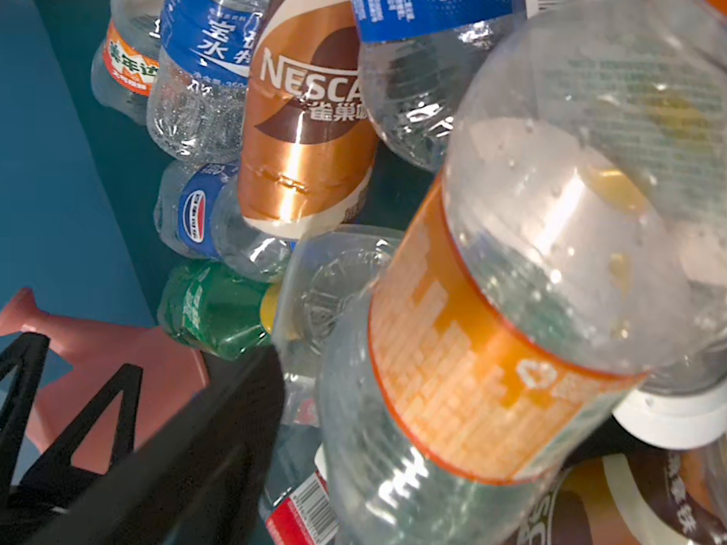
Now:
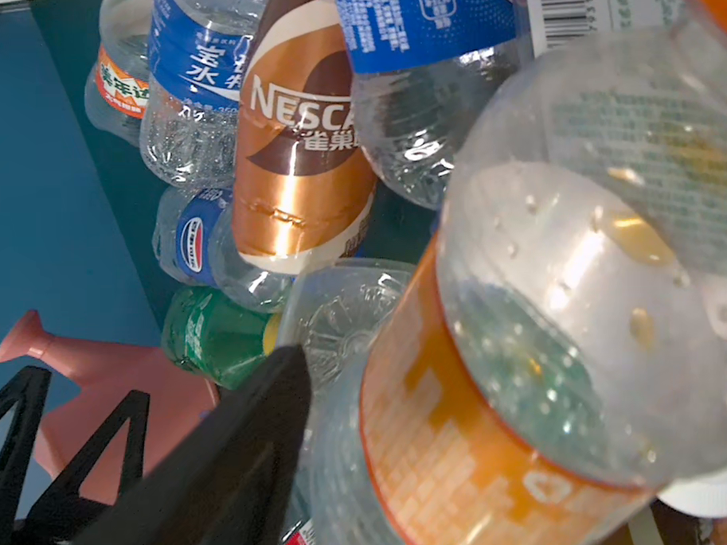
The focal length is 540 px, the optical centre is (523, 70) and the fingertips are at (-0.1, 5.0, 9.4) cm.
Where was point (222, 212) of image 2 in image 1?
[225, 185]
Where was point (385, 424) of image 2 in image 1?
[393, 336]
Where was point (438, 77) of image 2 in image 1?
[439, 45]
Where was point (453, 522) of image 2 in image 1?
[453, 415]
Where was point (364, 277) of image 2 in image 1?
[362, 242]
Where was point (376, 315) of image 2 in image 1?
[369, 278]
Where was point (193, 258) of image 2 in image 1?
[195, 229]
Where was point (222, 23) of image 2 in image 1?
[234, 0]
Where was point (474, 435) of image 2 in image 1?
[475, 331]
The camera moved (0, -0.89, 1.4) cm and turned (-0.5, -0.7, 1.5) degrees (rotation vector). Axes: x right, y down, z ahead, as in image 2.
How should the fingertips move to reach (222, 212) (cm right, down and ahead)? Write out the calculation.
Same point in image 1: (225, 185)
Lens distortion: small, but non-square pixels can throw off triangulation
Estimated depth ≈ 26.9 cm
Right of the camera ≈ -15.1 cm
Down from the camera ≈ 6.6 cm
From the fingertips = (right, down, depth) - fingertips = (-15.1, 6.6, 26.9) - (-0.1, 5.0, 9.4) = (-15.0, 1.6, 17.5) cm
Would closing now pinch that exact spot? no
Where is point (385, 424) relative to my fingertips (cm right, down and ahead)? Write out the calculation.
Same point in image 1: (393, 336)
Lens distortion: small
Without the rotation = (393, 336) rotated by (0.5, 0.7, -1.5) degrees = (407, 333)
Parallax in y = 333 - 424 = -91 px
Pixels from centre = 333 - 70 = 263 px
Depth = (focal length * move down - pixels from centre * move ahead) / parallax = (540 * (-0.89) - 263 * 1.4) / (-91) = (-480.6 - 368.2) / (-91) = -848.8 / (-91) = 9.3 cm
Right of the camera ≈ -2.4 cm
Down from the camera ≈ 5.8 cm
From the fingertips = (right, down, depth) - fingertips = (-2.4, 5.8, 9.3) - (-0.1, 5.0, 9.4) = (-2.3, 0.8, -0.1) cm
Would closing now pinch that exact spot? maybe
